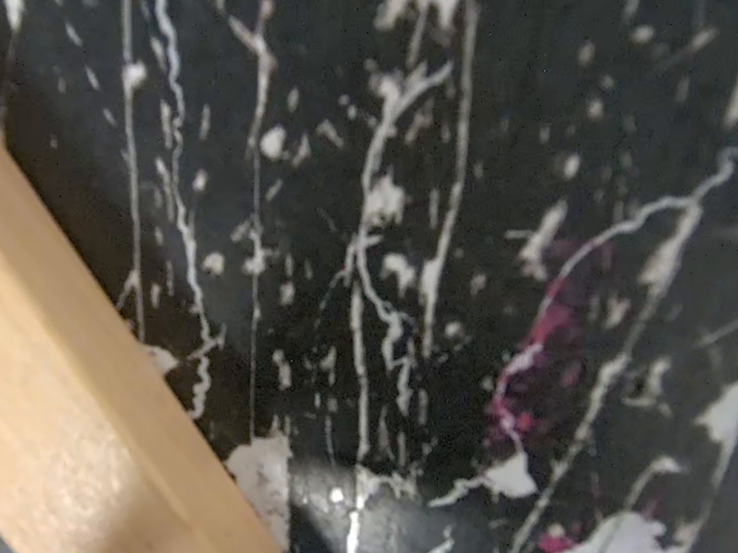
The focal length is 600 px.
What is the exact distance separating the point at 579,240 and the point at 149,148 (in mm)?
55

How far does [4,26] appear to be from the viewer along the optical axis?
7.6cm

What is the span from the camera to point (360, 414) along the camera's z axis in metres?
0.084

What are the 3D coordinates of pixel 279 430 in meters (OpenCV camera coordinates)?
(-0.014, 0.022, 0.086)

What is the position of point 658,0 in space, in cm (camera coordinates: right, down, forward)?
(2.9, -2.6, 6.9)

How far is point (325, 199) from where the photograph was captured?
3.04 inches

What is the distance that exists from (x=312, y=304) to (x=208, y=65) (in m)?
0.030

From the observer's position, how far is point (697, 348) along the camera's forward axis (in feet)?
0.254

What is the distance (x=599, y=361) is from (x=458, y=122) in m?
0.033

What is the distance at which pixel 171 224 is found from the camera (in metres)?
0.080

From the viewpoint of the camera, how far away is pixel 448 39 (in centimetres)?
7.2

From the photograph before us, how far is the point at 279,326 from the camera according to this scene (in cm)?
8.2

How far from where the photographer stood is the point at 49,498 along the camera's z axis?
7.6 centimetres

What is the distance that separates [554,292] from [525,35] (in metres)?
0.027

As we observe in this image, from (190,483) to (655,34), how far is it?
74 mm

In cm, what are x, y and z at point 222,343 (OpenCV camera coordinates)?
(-2.1, 0.9, 8.4)

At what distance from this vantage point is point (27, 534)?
0.256ft

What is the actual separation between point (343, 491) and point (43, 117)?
0.211 ft
